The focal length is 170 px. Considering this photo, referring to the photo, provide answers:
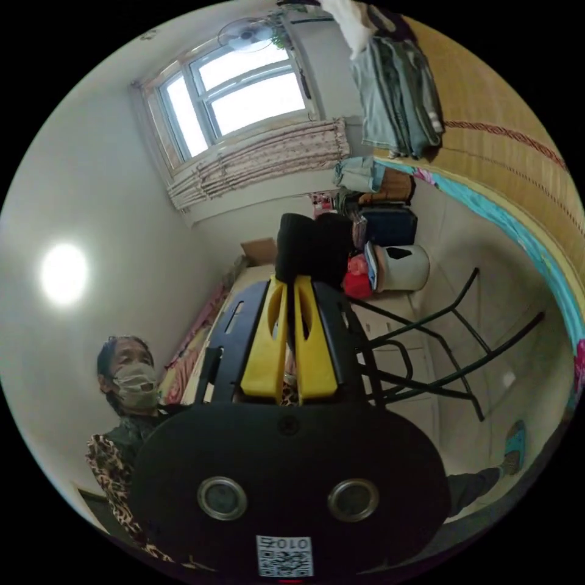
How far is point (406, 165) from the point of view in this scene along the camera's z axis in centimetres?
48.2

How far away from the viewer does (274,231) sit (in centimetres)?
241.8
